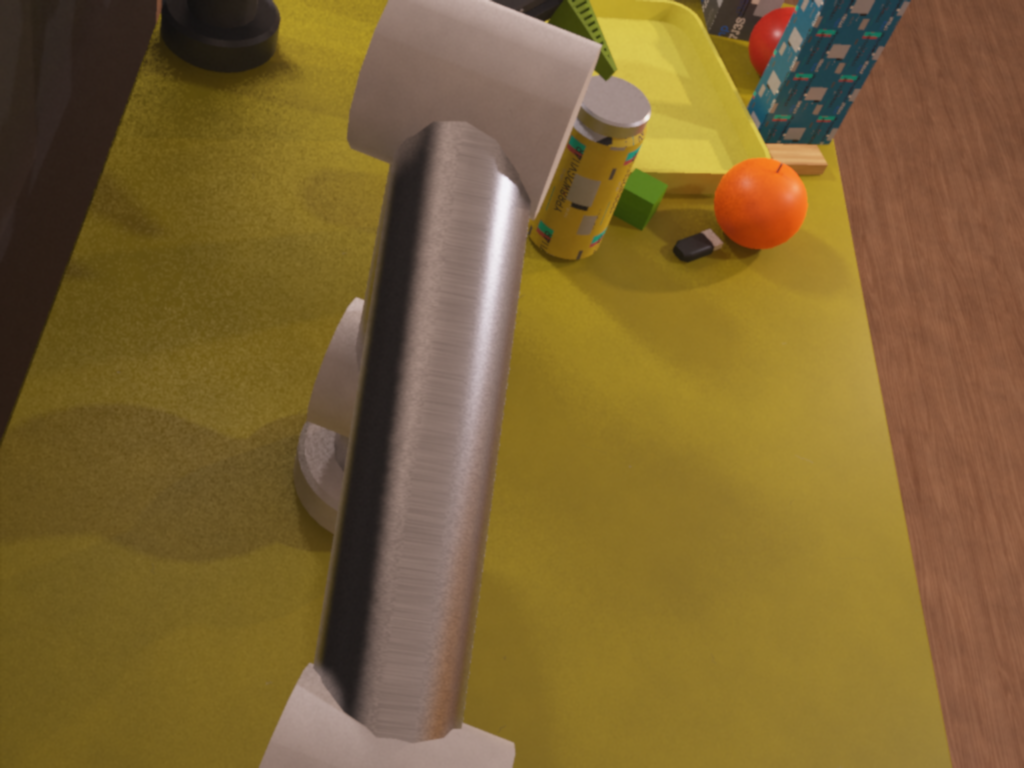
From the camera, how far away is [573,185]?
1035 millimetres

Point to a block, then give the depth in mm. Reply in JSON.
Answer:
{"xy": [799, 158], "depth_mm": 1251}

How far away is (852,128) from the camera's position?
2.612m

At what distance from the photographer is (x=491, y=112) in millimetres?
566

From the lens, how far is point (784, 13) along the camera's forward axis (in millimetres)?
1304

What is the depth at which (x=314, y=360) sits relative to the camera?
3.167 ft

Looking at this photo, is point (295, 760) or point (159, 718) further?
point (159, 718)

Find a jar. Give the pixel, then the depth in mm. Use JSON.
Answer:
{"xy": [592, 169], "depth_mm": 1018}

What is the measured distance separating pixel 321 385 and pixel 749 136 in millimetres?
626

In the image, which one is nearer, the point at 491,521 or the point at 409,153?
the point at 409,153

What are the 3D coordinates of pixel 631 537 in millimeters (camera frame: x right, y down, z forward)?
(87, 112, 935)

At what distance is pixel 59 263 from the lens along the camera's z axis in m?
1.229

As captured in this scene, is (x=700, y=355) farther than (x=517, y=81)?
Yes

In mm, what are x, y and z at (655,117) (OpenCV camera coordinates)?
(140, -261, 1256)

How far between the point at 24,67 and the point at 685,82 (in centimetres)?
64.5

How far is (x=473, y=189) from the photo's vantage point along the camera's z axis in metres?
0.563

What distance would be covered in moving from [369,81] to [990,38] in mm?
2766

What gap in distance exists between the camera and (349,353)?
2.587 feet

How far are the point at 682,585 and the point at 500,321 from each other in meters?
0.416
